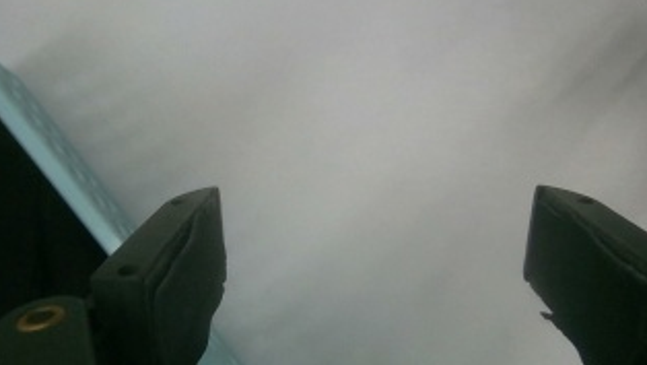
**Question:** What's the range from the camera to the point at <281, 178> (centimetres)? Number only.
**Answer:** 24.0

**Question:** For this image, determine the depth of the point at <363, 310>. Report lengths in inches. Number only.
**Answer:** 9.2

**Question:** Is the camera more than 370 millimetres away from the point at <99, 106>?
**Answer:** Nope.

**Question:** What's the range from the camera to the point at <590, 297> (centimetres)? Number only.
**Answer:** 7.7

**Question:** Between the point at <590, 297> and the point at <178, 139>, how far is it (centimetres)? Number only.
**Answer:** 20.6

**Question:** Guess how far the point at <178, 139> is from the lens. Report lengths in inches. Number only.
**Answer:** 9.3

